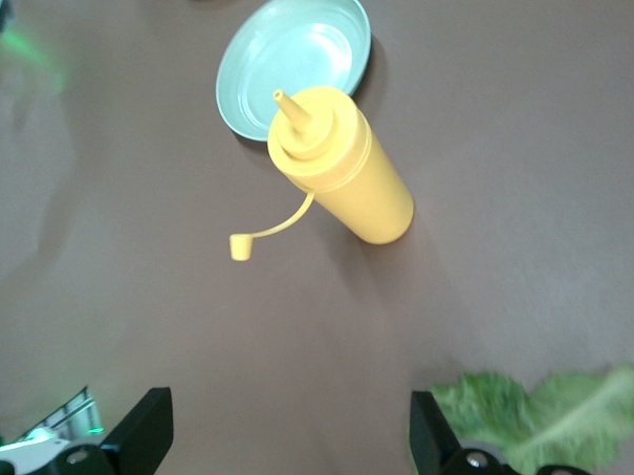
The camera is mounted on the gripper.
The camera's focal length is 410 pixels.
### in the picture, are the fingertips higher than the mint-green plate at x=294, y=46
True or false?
False

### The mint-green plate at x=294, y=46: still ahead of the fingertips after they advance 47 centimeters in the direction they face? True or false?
False

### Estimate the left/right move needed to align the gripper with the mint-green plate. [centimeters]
Left: 1.9 centimeters

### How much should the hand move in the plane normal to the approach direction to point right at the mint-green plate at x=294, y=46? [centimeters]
Left: 1.9 centimeters; up: 26.9 centimeters

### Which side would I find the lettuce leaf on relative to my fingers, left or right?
Right

